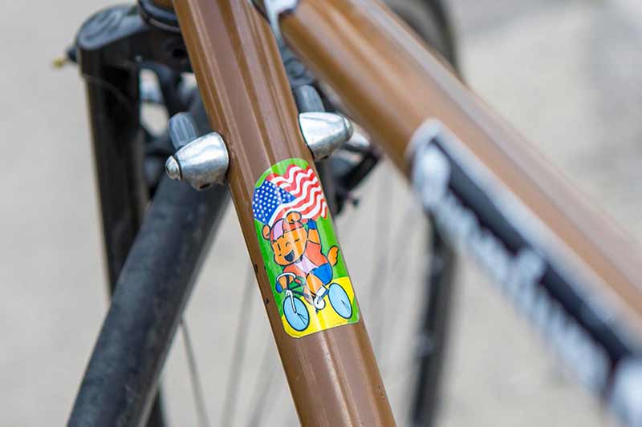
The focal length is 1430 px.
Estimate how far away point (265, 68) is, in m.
0.53
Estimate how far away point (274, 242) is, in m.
0.50
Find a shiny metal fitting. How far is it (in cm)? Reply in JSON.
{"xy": [200, 162], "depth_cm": 51.8}
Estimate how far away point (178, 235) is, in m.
0.61
